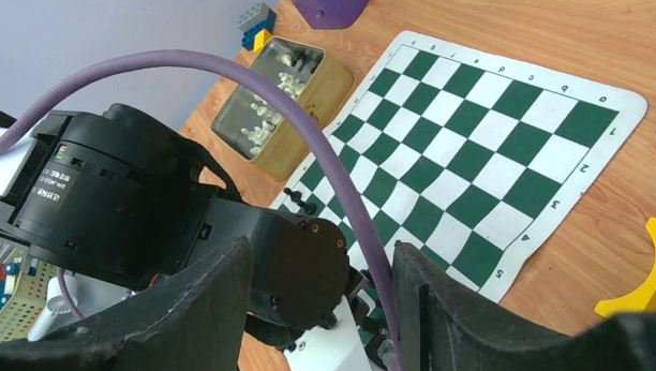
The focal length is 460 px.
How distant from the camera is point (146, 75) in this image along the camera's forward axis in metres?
0.912

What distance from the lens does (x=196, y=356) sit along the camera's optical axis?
0.090 m

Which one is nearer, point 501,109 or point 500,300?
point 500,300

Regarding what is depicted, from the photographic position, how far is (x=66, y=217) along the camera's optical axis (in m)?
0.211

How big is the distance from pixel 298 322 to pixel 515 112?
32.1cm

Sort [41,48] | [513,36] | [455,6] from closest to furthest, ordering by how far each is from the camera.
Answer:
[513,36]
[455,6]
[41,48]

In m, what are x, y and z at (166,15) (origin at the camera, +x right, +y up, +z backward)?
(-0.304, 0.320, -0.876)

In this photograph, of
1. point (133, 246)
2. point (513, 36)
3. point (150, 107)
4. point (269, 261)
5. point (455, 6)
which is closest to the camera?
point (269, 261)

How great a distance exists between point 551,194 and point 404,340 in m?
0.313

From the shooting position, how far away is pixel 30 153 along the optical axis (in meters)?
0.239

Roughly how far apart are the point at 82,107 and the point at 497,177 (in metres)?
0.804

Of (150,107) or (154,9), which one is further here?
(150,107)

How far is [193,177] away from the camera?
10.13 inches

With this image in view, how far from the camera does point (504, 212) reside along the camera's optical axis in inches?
15.61

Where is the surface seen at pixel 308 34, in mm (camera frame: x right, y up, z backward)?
(-33, 253, -780)

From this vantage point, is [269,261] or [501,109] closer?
[269,261]

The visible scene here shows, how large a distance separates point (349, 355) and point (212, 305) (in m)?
0.191

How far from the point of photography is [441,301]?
0.088 m

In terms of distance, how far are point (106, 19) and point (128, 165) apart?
74.4 cm

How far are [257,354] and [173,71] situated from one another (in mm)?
625

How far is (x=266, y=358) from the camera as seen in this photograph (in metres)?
0.508

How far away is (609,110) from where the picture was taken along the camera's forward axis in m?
0.376

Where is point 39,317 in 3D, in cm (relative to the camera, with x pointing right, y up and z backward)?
(-57.6, -26.4, -91.9)
